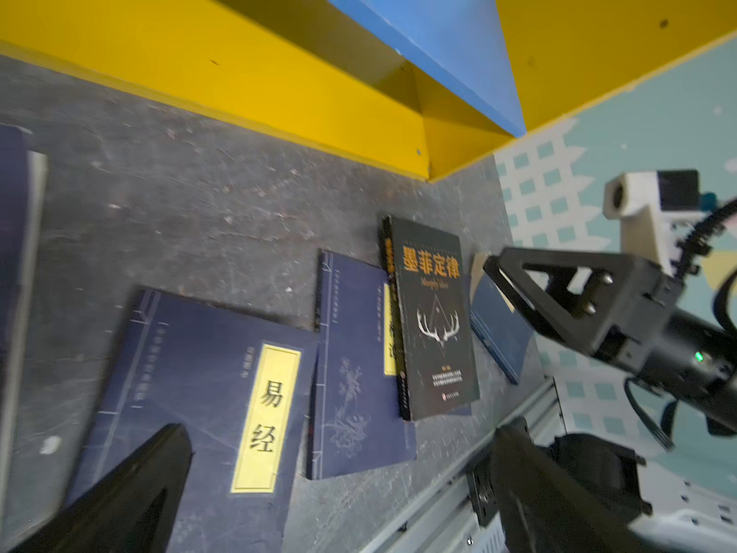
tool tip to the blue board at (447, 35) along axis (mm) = 260
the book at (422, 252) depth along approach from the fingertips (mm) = 291
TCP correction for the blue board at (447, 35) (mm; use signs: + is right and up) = +99, +136
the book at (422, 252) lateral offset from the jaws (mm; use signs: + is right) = +111
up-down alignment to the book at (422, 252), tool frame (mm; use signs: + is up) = -70
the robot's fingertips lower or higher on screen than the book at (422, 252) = lower
